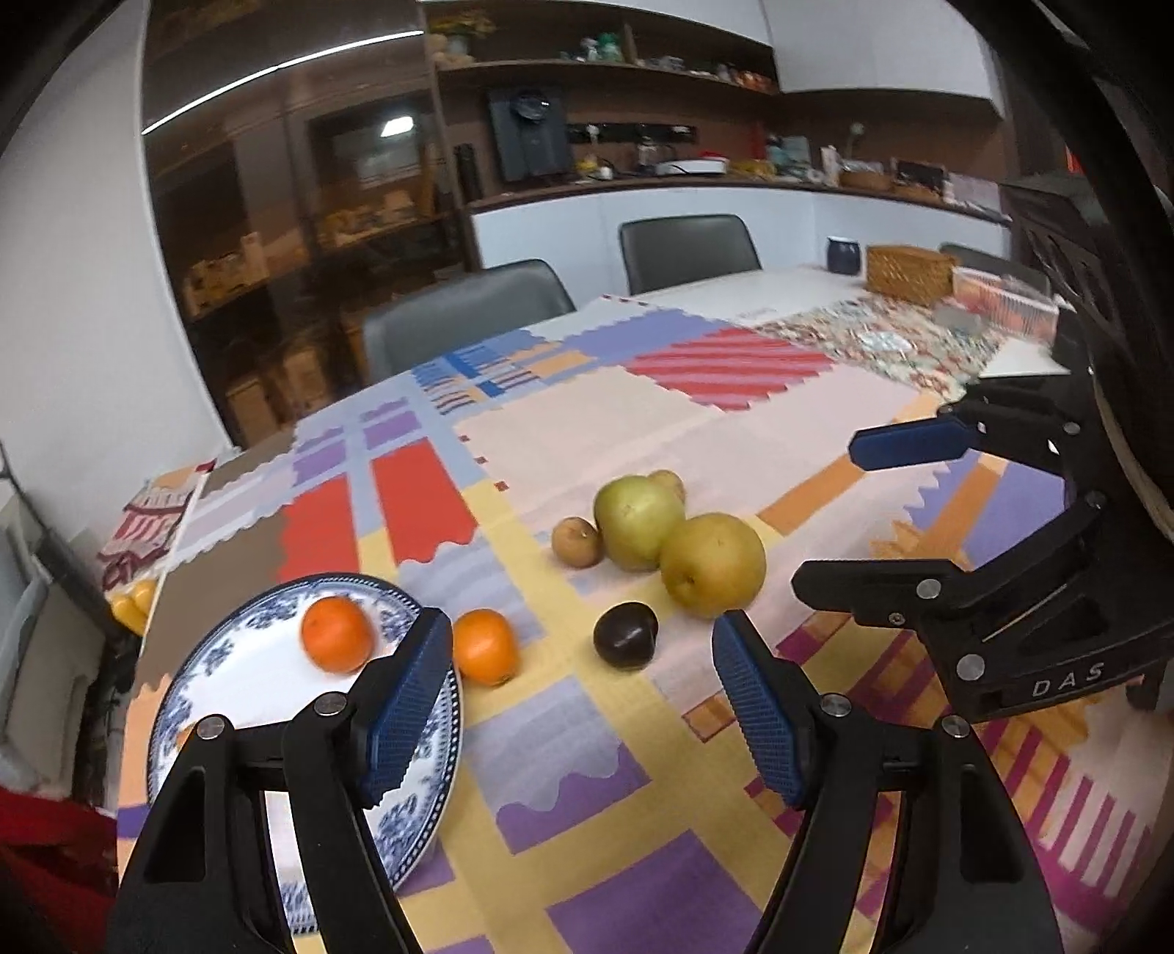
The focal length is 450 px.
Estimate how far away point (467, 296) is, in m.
0.675
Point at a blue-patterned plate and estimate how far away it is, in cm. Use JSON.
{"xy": [221, 683], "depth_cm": 19.3}
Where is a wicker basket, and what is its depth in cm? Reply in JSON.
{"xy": [910, 270], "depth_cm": 58.0}
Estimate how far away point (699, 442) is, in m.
0.327
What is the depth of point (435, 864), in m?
0.124
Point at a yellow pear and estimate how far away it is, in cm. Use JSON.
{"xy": [712, 563], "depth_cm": 17.9}
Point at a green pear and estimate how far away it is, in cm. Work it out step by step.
Location: (635, 522)
Endpoints: (635, 475), (648, 571)
Span in the image = sqrt((648 - 635)**2 + (571 - 475)**2) = 97 px
Physical span ~ 4.8 cm
Depth = focal length * physical span / span in the image = 450 * 4.8 / 97 = 22.3 cm
